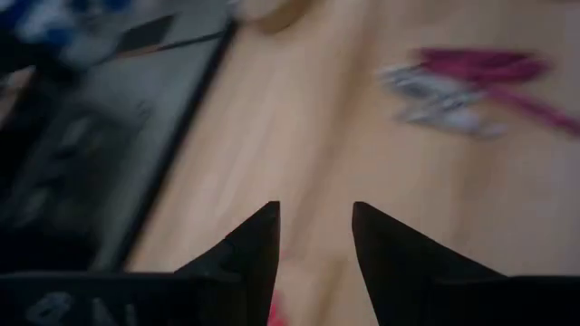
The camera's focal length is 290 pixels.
- what is distance of the point at <37, 163> to the camera
Answer in millimetres. No need to be exact. Answer in JSON.
- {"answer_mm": 2004}
- What's nearer the camera in this picture, the point at <488, 33> or the point at <274, 36>? Answer in JSON.
- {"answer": "point at <488, 33>"}
- Distance of the point at <347, 196> from the lens, in millimetres? No need to be exact. Answer in JSON.
- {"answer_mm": 268}
- Am I right that the point at <34, 158> is closer to the camera than the point at <418, 124>, or not? Answer in JSON.
- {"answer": false}
- how far the point at <34, 158> from the point at <347, 196>
Answer in millimetres. No need to be exact. Answer in JSON.
- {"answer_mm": 2504}
